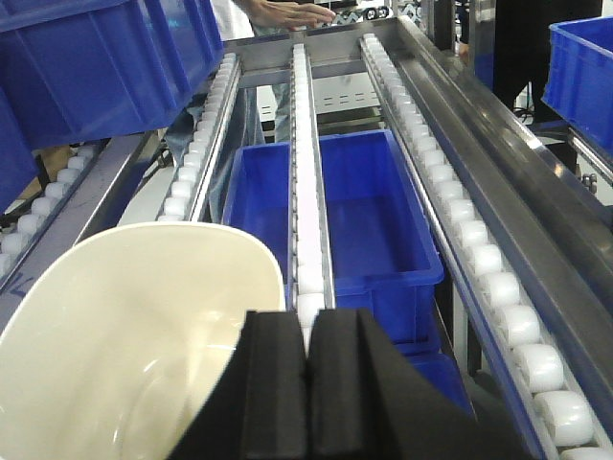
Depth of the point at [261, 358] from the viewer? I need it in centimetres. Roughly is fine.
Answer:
roughly 9 centimetres
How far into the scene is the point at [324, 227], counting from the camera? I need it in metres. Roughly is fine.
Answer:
roughly 0.47 metres
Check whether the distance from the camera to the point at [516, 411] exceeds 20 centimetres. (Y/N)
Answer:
Y
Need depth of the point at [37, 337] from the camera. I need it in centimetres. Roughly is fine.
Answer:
roughly 24 centimetres
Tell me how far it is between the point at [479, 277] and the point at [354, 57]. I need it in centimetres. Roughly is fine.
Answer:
roughly 72 centimetres
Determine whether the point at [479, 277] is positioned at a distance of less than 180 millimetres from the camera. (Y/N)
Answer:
N
